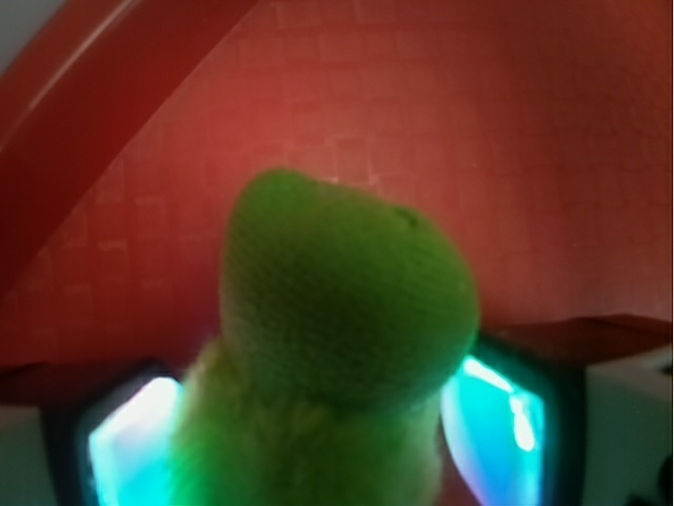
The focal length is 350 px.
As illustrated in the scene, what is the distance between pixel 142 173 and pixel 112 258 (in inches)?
0.70

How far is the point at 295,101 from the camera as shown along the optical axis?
69 mm

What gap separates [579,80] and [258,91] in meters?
0.073

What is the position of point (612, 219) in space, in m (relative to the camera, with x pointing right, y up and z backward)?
(0.068, 0.009, -0.075)

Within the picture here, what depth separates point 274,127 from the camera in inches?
2.70

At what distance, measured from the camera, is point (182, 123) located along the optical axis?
0.220ft

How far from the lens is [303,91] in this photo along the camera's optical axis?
0.227 ft

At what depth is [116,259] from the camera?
0.217ft

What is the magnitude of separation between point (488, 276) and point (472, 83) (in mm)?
41

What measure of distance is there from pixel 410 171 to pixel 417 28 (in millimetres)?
31

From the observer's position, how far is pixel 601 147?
75 mm

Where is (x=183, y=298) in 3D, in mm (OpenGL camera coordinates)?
(-27, -8, -67)

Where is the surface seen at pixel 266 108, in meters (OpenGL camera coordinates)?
(-0.011, 0.030, -0.069)

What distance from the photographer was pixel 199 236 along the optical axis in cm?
6.8

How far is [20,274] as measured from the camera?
0.064 meters

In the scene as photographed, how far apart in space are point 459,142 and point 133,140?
0.066 m

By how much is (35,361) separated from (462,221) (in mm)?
92

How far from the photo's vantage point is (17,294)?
6.4 centimetres
